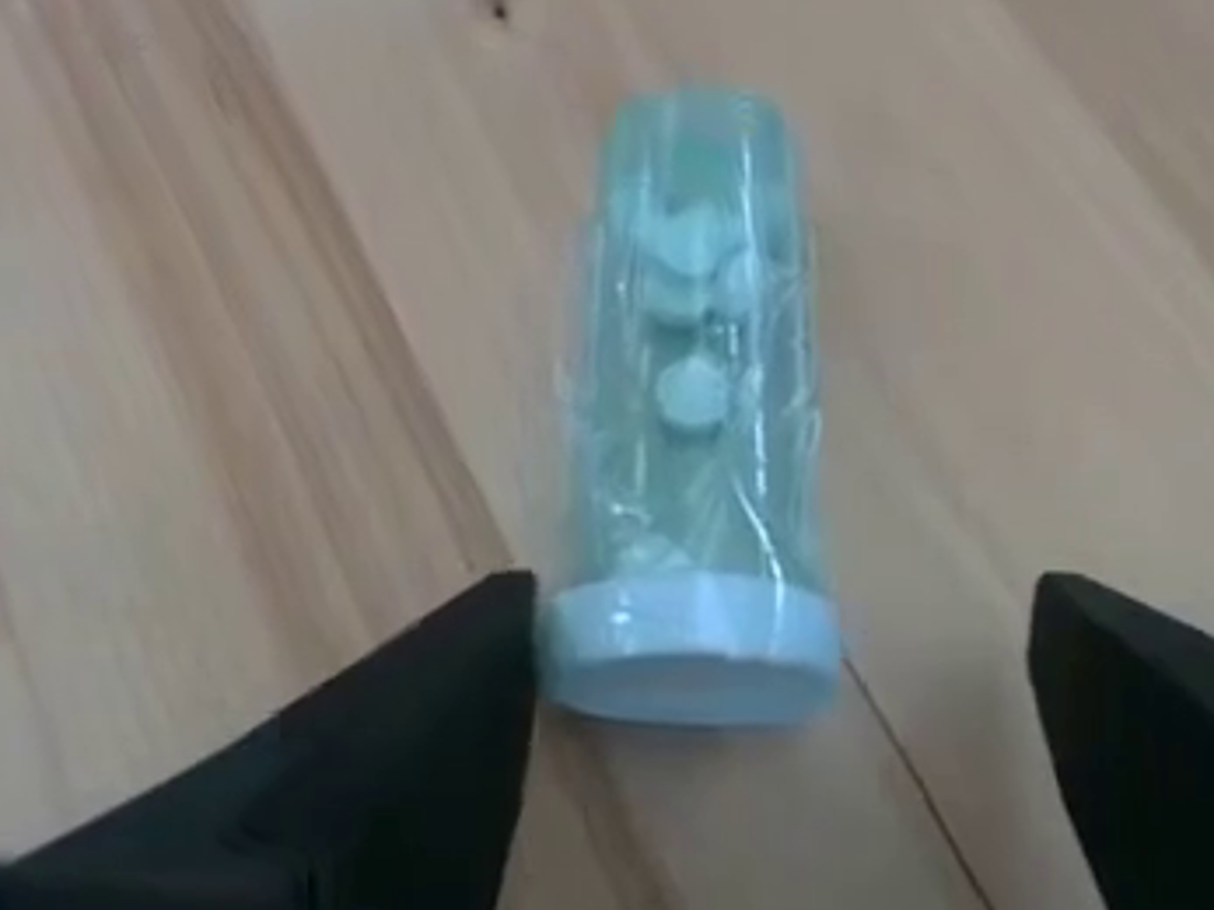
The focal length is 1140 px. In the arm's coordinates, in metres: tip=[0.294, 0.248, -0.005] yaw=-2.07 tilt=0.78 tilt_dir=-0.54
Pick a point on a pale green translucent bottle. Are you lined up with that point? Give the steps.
Pale green translucent bottle: pixel (687, 624)
Going straight down, the gripper lands at: (813, 608)
Gap right in the picture ≈ -0.012 m
Gap up in the picture ≈ -0.007 m
Picture right, in the arm's axes = (cos(yaw), sin(yaw)) = (cos(-2.07), sin(-2.07)) = (-0.479, -0.878)
Picture up, in the arm's axes = (-sin(yaw), cos(yaw)) = (0.878, -0.479)
Move = gap right * picture right + gap up * picture up = -0.012 * (-0.479, -0.878) + (-0.007) * (0.878, -0.479) = (0.000, 0.014) m
Goal = tip + move = (0.294, 0.248) + (0.000, 0.014) = (0.294, 0.262) m
Distance to move = sqrt(0.000^2 + 0.014^2) = 0.014 m
Lined up (within 0.02 m)? 0.014 < 0.02, so yes
